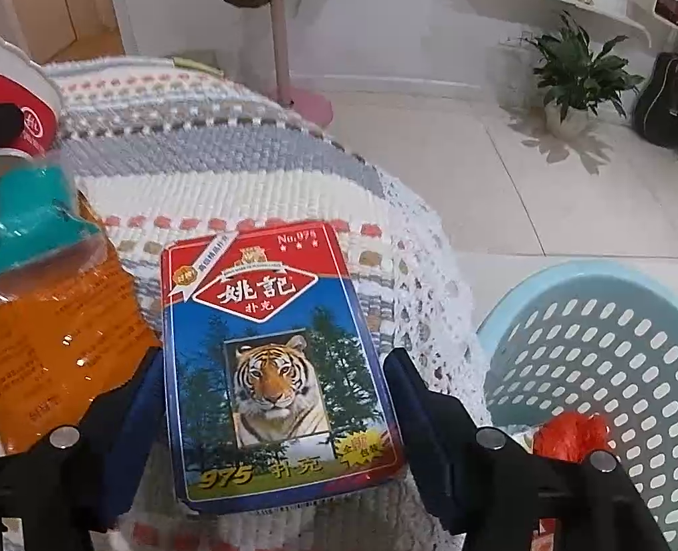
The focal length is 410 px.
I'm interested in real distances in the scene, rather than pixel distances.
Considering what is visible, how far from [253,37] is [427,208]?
160.9cm

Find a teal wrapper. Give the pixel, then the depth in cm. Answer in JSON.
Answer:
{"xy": [35, 224], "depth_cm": 12.7}

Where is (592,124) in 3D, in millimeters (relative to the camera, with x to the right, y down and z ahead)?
(1303, -722, 1689)

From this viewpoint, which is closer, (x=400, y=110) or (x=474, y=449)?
(x=474, y=449)

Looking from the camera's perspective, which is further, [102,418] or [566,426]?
[566,426]

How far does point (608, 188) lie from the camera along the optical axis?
1.395 meters

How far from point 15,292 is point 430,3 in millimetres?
1729

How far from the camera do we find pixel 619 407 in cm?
32.1

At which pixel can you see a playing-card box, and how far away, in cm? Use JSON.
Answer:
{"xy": [282, 364], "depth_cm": 10.4}

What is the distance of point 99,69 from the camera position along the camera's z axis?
251 mm

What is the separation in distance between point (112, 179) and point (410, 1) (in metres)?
1.620

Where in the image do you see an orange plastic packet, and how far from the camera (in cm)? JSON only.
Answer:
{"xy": [48, 344], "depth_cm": 12.1}

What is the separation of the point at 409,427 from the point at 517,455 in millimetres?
28

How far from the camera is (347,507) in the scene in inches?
4.30

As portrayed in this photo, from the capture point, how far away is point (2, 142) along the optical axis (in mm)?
128

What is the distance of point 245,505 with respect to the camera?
0.084 metres

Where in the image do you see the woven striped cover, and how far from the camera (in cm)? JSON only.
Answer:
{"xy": [282, 170], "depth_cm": 18.4}

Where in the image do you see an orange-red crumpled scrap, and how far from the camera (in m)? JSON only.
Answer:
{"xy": [573, 434], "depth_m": 0.314}

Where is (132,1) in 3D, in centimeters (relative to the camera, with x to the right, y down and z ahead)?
(-81.6, -114.3, 126.7)

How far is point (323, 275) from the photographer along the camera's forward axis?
4.82 inches

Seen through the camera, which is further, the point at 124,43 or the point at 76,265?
the point at 124,43

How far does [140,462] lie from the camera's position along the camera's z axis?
78 mm
